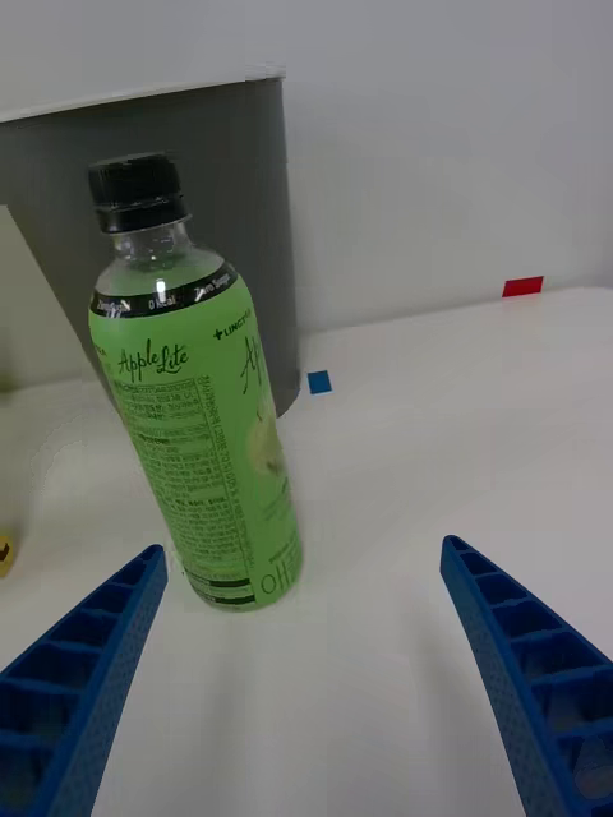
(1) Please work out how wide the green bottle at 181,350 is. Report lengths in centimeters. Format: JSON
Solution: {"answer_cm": 5.9}
